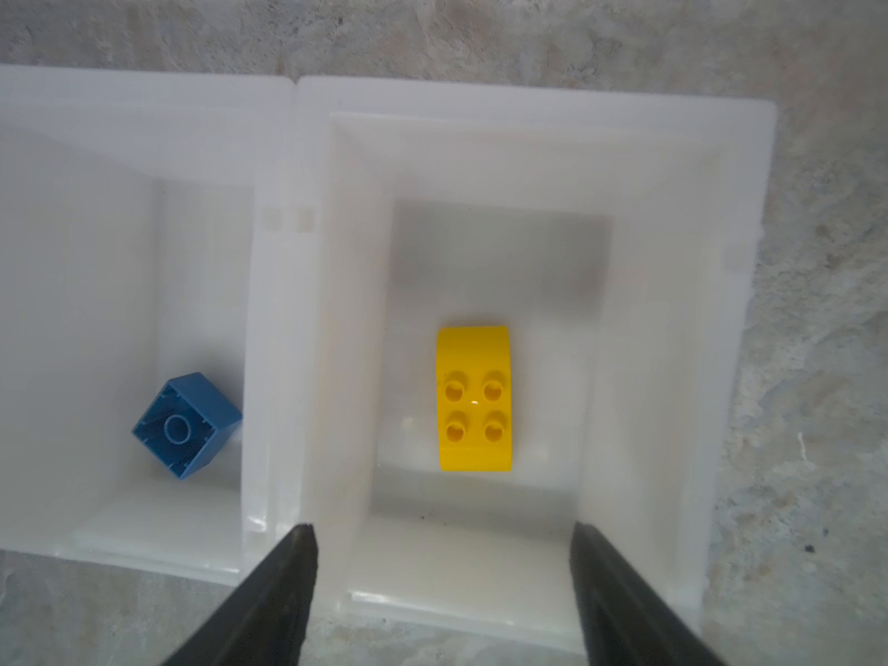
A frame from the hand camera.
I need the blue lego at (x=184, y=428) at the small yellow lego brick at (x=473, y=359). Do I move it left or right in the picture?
Right
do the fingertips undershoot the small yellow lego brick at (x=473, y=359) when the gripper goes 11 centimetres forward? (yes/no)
No
